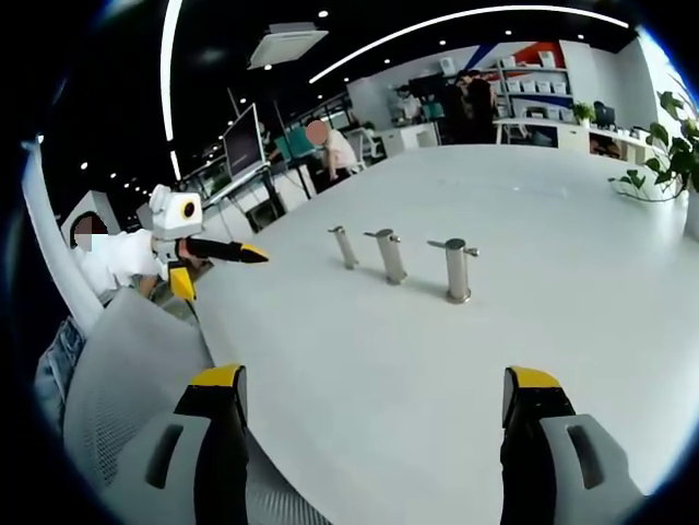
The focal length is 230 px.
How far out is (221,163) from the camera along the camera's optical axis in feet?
13.015

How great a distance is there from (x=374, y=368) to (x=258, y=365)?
0.134 meters

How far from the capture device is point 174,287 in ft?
0.666

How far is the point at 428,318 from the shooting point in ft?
0.710

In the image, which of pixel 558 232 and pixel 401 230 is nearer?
pixel 558 232

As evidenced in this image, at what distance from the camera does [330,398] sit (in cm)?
17.5

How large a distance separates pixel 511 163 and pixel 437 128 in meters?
3.650

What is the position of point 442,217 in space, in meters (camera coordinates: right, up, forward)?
(0.138, 0.087, 0.377)

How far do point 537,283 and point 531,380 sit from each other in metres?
0.169

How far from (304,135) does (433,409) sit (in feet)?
6.641

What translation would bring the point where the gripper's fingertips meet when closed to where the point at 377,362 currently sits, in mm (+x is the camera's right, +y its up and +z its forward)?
(9, -22, 68)

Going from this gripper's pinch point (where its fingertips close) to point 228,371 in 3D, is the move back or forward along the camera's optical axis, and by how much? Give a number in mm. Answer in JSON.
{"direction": "back", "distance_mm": 34}

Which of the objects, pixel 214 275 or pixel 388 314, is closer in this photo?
pixel 388 314

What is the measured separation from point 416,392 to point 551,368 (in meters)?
0.113

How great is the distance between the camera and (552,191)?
34.0cm

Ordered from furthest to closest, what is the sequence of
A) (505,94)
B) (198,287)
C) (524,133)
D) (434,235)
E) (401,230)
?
1. (505,94)
2. (524,133)
3. (198,287)
4. (401,230)
5. (434,235)

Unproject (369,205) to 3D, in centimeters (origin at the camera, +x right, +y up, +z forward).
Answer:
(1.6, 14.6, 52.7)

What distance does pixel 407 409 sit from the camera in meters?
0.149

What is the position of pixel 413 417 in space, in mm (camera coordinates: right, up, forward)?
(37, -109, 142)

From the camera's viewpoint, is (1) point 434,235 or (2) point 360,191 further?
(2) point 360,191

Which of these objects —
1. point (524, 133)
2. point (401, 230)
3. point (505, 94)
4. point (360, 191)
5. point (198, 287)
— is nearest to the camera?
point (401, 230)

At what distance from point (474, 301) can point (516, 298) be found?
4.5cm

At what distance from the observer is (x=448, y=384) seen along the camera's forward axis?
155 millimetres

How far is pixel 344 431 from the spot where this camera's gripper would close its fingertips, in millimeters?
70

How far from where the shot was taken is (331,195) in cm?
72.3

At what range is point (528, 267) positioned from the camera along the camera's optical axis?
22.0cm

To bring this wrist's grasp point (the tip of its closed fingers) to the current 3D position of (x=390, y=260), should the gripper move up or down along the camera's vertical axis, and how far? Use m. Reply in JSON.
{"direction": "up", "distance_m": 0.070}
